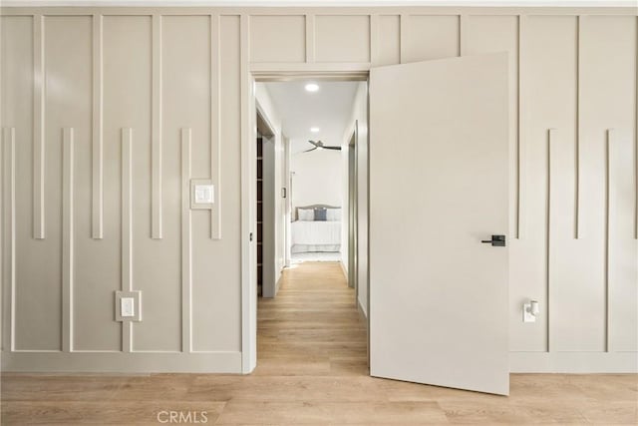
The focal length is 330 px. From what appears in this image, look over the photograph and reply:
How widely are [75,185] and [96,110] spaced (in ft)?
1.75

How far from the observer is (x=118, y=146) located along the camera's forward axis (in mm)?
2244

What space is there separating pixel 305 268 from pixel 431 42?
4.32m

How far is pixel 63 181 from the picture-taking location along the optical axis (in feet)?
7.36

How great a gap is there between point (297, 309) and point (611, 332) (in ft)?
8.66

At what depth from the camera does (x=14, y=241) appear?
7.37 ft

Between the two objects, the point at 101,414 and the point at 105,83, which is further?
the point at 105,83

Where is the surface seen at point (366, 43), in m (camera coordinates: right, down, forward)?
(0.32, -1.15, 2.22)

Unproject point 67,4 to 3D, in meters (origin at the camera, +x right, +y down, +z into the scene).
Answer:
(-1.71, -1.41, 2.21)

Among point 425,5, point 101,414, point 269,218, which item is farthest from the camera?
point 269,218

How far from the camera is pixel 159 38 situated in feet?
7.27

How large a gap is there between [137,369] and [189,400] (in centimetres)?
57

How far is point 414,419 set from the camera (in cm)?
173

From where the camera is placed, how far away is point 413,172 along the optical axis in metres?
2.08

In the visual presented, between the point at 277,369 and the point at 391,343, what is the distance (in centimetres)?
81

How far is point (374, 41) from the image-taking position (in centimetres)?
221

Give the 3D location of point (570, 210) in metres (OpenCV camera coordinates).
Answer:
(1.71, -0.02, 2.22)

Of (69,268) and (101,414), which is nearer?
(101,414)

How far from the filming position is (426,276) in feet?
6.77

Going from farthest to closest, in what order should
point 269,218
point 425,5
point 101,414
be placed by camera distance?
point 269,218 > point 425,5 > point 101,414

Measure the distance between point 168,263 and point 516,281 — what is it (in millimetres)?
2386

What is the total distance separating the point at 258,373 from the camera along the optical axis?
2.22 m
